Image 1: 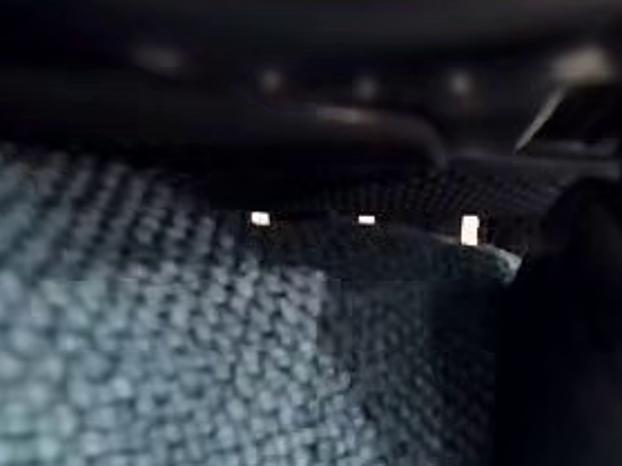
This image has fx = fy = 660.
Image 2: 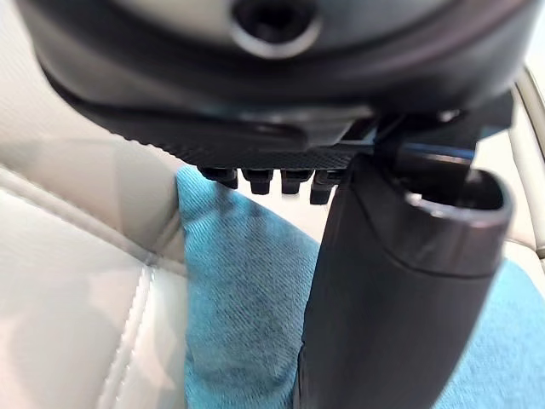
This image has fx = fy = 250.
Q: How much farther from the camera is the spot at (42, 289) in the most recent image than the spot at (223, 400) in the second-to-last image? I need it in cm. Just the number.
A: 4.2
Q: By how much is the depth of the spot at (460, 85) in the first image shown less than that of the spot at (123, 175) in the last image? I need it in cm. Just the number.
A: 6.9
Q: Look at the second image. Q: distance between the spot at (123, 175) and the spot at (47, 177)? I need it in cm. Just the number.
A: 2.8
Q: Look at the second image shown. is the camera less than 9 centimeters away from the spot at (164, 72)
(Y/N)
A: Y
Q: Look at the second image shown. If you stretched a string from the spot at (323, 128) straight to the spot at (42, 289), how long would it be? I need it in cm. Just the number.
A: 11.6
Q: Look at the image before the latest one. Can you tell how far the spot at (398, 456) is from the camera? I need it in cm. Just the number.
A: 5.8
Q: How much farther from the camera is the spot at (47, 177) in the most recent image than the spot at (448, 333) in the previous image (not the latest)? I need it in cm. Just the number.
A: 3.3
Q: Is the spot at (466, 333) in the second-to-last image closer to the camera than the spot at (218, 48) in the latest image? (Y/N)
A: N
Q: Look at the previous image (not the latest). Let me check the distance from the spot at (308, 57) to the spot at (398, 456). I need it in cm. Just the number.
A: 3.4
